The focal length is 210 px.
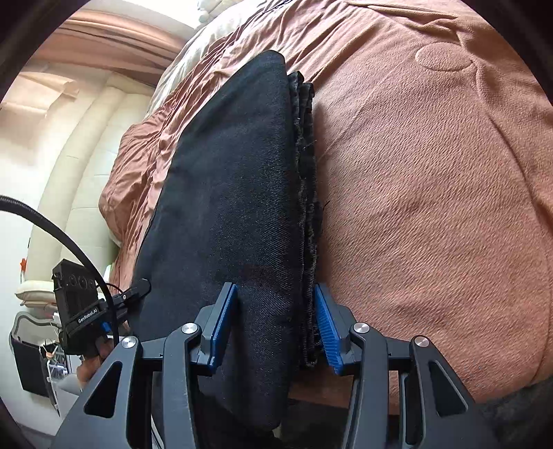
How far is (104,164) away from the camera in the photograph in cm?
97.1

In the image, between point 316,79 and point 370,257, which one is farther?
point 316,79

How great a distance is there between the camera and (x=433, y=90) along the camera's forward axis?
0.096m

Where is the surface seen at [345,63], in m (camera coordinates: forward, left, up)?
(0.159, -0.071, 0.173)

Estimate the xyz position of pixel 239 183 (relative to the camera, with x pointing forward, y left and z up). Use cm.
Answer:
(15.0, 2.5, 3.6)

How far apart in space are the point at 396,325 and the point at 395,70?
0.191 m

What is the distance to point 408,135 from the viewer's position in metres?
0.113

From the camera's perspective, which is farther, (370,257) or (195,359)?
(370,257)

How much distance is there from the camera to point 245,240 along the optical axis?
0.135 m

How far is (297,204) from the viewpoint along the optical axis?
0.417 feet

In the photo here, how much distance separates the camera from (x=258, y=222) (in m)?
0.131

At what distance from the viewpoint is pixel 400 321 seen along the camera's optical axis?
104 millimetres

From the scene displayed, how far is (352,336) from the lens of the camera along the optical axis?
7.7 cm

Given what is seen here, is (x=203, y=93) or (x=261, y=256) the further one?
(x=203, y=93)

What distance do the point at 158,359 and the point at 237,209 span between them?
10.6 cm

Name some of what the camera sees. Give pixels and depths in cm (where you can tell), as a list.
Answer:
- white wall [36, 154]
- jeans [235, 193]: 15.0 cm
- dark bag [31, 366]
- black cable [62, 235]

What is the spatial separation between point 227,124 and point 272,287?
0.162m

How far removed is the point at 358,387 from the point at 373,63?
9.00 inches
